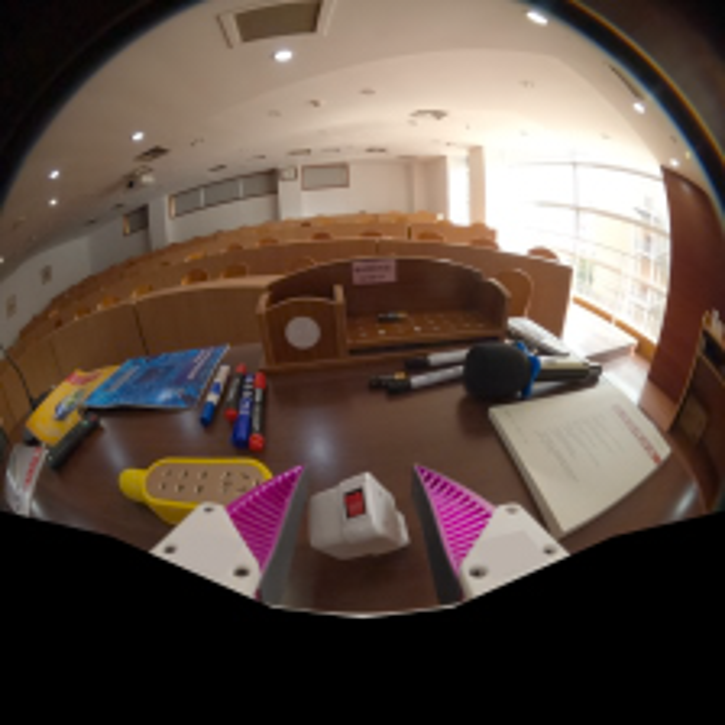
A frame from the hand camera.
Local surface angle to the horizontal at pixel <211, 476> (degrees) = 3°
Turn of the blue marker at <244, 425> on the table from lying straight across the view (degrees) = 76°
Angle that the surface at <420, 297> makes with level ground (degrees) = 87°
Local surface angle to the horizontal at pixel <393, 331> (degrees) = 6°
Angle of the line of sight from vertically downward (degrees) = 61°
